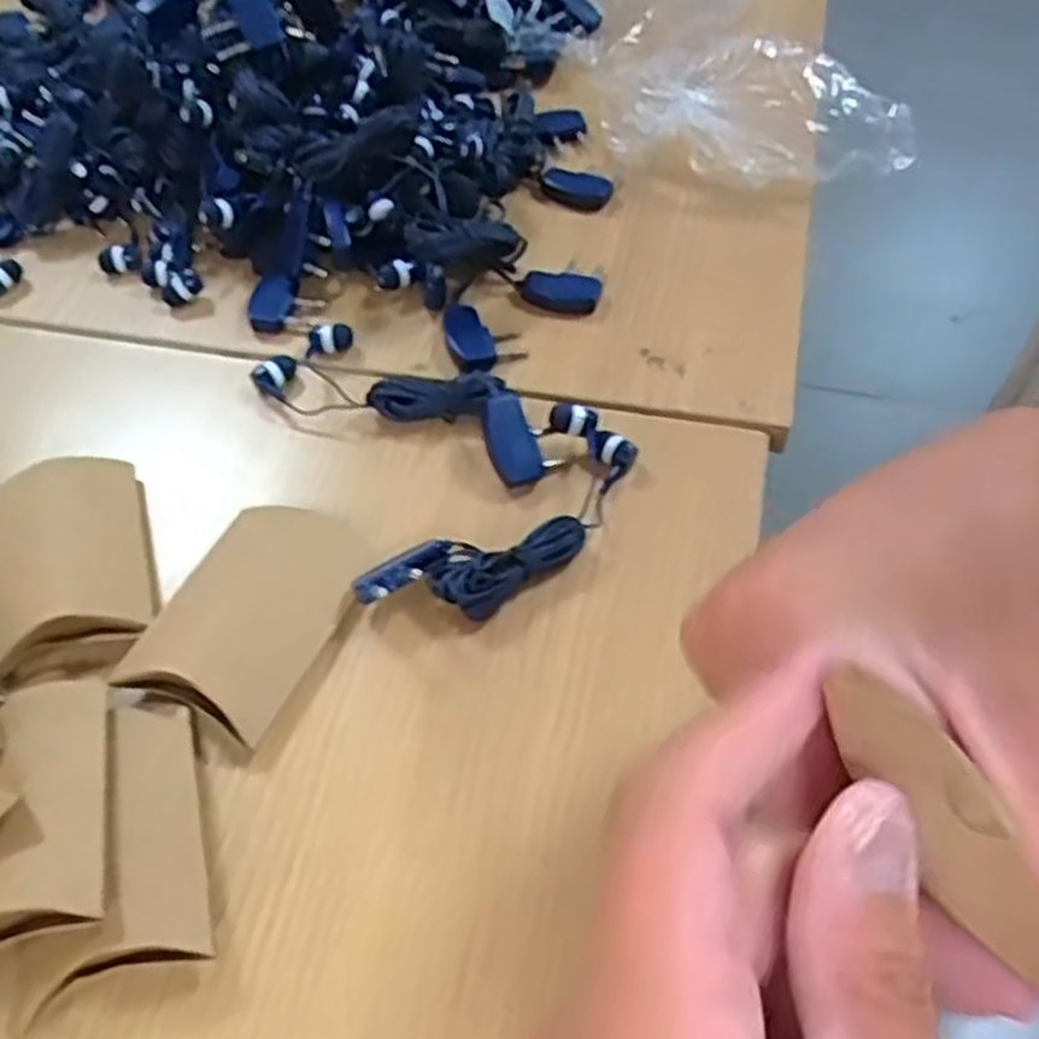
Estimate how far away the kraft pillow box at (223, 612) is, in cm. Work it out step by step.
Edges: (316, 512), (187, 701)
Actual size ≈ 7.9 cm
Size in the image = √((316 − 187)² + (701 − 512)²) = 229 px
Focal length ≈ 950 px
Distance = focal length × actual size ÷ size in the image = 950 × 7.9 ÷ 229 = 32.8 cm
